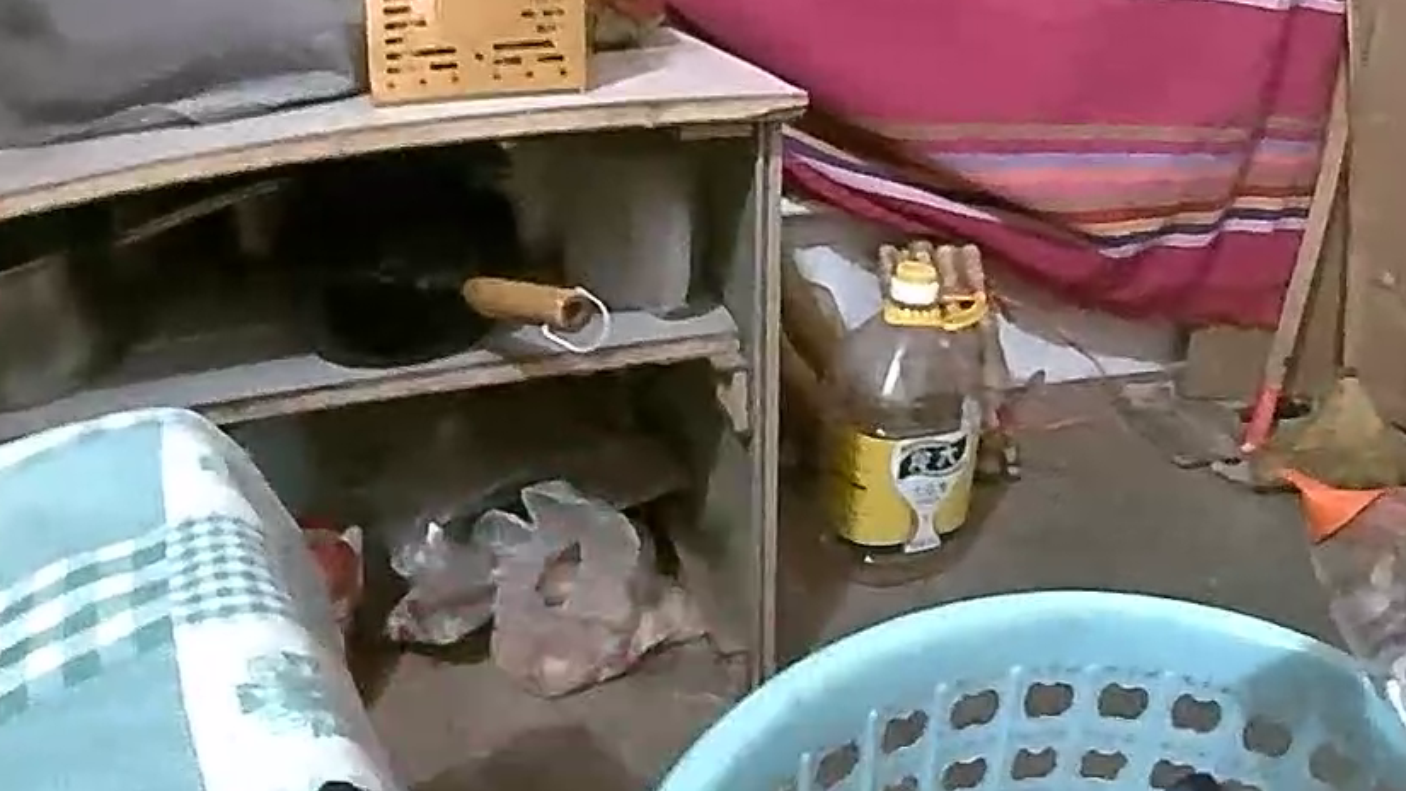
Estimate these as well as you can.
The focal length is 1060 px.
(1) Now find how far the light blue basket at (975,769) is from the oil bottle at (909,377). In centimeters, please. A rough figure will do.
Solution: 79 centimeters
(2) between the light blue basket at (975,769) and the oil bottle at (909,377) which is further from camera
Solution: The oil bottle
